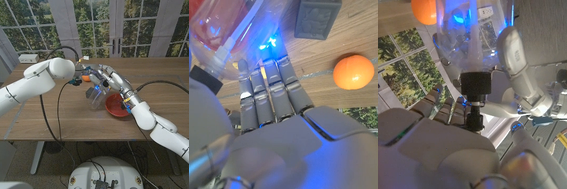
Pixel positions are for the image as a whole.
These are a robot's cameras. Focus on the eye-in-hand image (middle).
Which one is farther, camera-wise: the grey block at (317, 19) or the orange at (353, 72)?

The orange

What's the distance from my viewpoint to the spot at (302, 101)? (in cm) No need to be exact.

10 cm

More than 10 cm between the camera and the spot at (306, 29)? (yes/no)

Yes

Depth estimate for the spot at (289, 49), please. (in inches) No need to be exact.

12 in

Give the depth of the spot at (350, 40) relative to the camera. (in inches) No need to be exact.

11 in

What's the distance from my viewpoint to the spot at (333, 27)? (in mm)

261 mm

